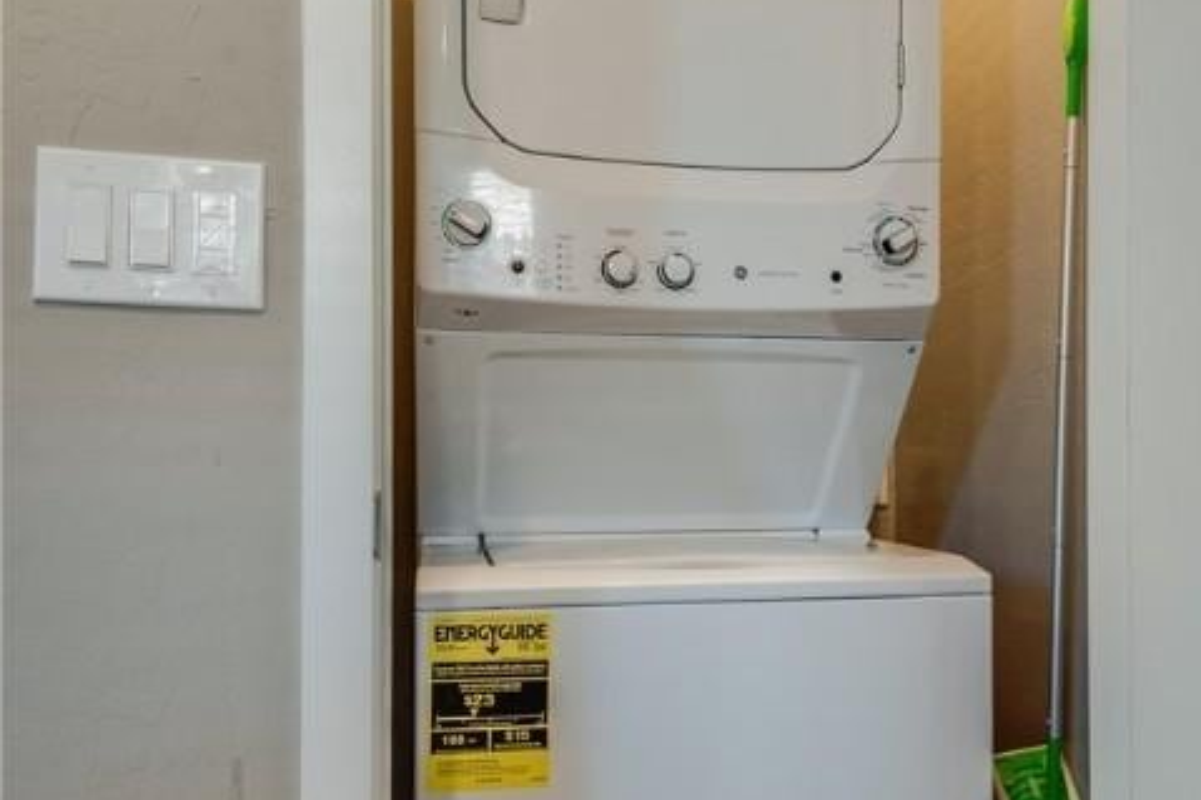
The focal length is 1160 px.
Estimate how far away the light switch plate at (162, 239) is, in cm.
93.9
